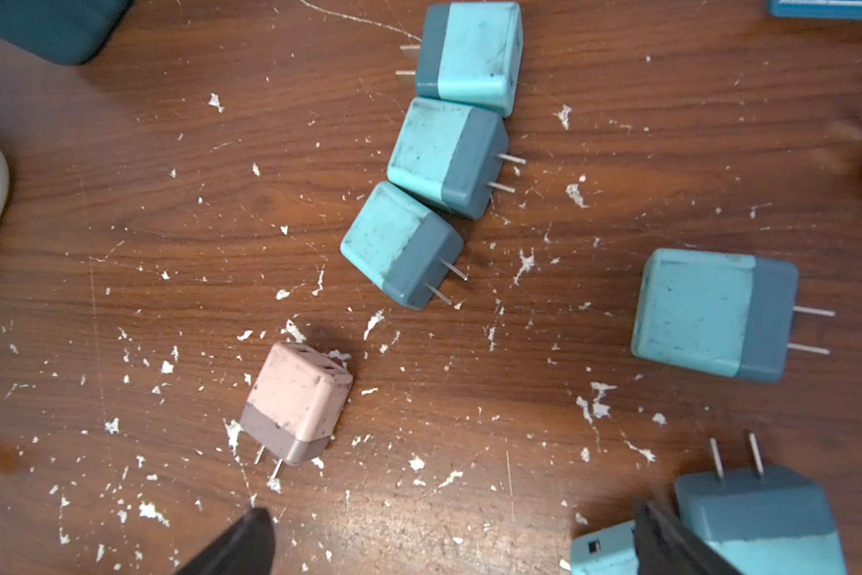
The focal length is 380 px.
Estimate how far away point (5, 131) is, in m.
0.325
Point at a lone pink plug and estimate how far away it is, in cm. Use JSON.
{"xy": [297, 405], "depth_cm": 18.4}
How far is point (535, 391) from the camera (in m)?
0.179
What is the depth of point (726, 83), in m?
0.166
